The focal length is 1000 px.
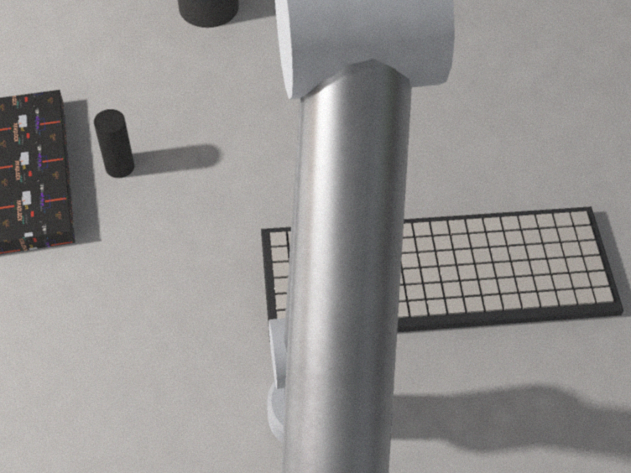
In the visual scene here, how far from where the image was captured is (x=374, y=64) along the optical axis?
381mm

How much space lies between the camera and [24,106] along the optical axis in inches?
44.32

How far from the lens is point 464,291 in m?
1.010

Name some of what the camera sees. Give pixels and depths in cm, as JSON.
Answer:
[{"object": "cylinder", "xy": [114, 142], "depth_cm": 105.2}, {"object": "keyboard", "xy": [484, 270], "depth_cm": 102.4}]

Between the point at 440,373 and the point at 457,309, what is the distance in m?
0.068

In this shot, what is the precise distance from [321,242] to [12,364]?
0.668 m

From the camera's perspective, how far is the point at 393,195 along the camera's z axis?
392mm

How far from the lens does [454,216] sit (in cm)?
106.5

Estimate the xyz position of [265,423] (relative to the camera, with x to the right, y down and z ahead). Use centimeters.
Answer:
(-4.7, 17.7, 94.4)

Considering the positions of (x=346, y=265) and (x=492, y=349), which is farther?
(x=492, y=349)

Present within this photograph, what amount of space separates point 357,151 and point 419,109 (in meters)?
0.800

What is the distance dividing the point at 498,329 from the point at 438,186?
0.185 meters

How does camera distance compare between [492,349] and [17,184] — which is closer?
[492,349]

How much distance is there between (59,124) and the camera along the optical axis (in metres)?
1.112

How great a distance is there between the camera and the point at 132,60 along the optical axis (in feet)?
3.943

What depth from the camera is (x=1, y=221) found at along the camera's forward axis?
1.037 metres

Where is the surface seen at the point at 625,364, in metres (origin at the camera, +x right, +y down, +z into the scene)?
(0.306, 0.126, 0.986)
